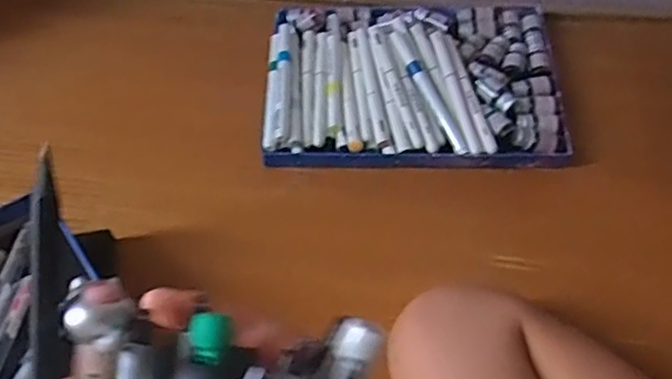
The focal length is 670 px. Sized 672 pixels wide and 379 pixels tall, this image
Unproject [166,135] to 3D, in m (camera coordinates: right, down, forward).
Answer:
(-0.160, -0.051, 0.637)

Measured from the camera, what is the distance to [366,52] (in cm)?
64.5

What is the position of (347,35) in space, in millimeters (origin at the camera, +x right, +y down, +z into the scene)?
(12, -154, 668)

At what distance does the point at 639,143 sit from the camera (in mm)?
602

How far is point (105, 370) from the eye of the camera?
185mm

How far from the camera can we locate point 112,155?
619mm

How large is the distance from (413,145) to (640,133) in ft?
0.70

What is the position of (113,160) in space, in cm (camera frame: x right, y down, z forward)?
(-20.3, -2.6, 61.5)

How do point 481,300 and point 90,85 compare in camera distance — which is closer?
point 481,300

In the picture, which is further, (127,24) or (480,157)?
(127,24)

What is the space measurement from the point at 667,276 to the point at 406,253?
21.5 cm

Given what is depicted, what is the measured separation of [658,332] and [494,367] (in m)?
0.20

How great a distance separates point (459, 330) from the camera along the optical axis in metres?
0.41

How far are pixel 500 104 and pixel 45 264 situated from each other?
0.50m

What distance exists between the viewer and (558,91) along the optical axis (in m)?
0.62

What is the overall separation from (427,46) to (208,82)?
0.22 metres

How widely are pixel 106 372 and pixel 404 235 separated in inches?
16.82

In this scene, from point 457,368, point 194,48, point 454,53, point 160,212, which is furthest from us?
point 194,48

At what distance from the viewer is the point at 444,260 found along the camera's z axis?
59.1cm

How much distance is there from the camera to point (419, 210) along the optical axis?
23.48 inches

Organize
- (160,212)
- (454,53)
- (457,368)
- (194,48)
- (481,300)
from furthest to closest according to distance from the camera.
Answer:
(194,48) > (454,53) > (160,212) > (481,300) > (457,368)

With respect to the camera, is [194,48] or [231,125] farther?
[194,48]

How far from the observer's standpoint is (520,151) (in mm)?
588
